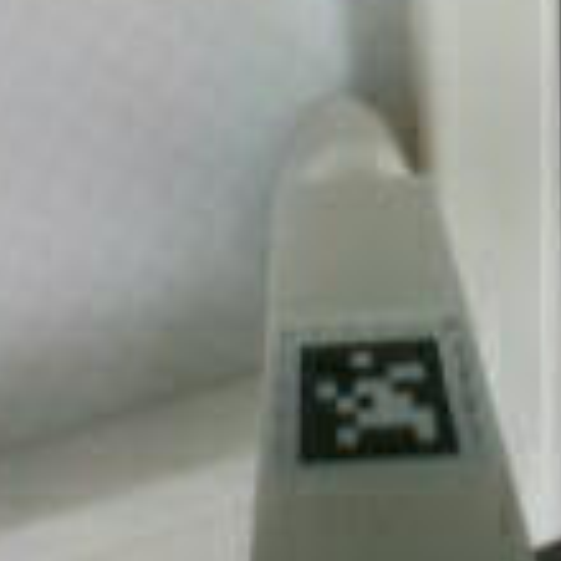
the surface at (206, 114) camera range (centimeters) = 18.4
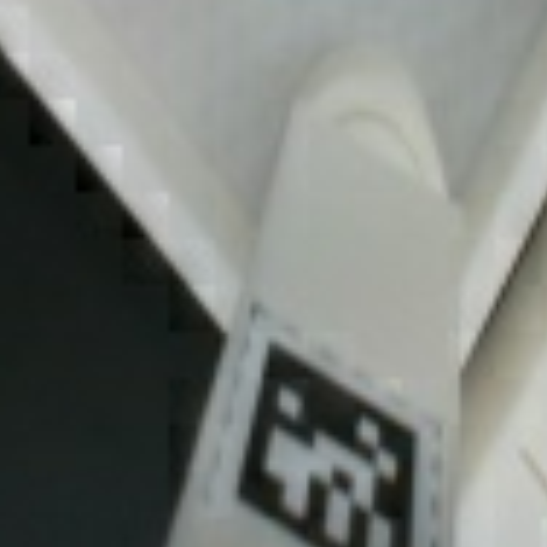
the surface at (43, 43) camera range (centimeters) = 17.2
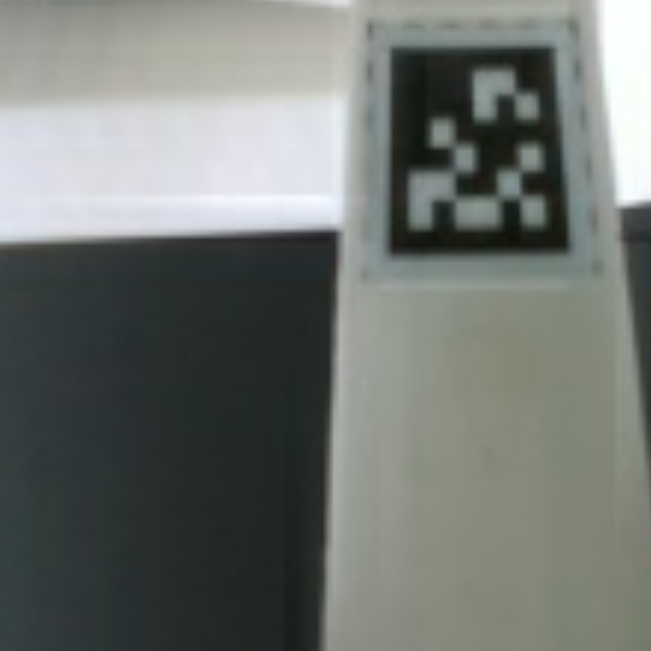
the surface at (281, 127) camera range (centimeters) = 20.5
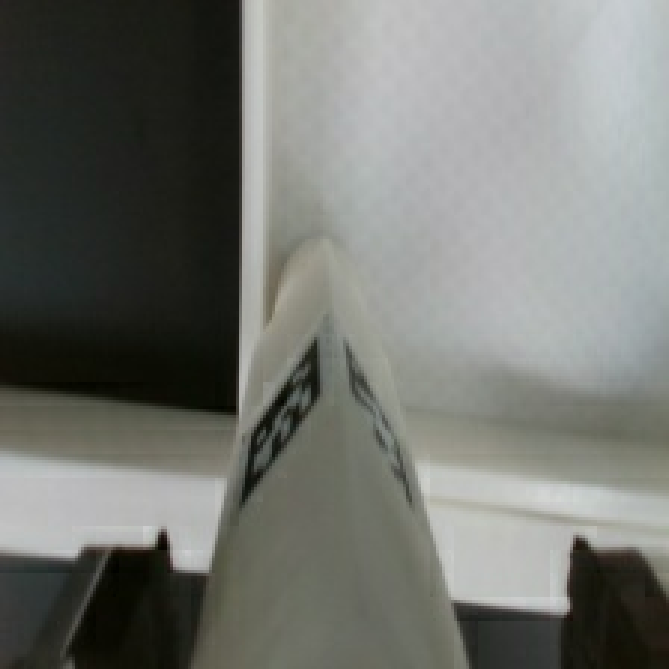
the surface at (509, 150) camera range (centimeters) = 17.1
